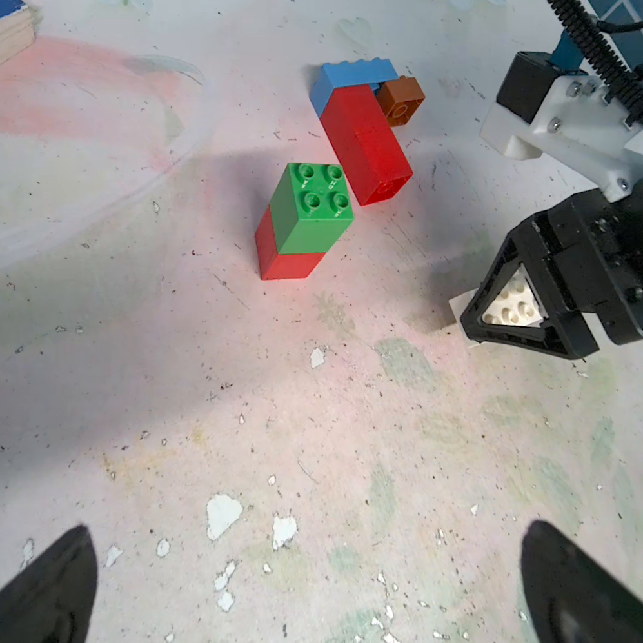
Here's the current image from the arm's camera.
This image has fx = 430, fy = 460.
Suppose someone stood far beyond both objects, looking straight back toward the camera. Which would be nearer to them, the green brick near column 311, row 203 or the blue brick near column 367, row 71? the blue brick
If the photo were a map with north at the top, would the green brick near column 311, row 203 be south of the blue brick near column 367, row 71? yes
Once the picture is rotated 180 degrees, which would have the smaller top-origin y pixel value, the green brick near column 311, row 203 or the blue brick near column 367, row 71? the green brick
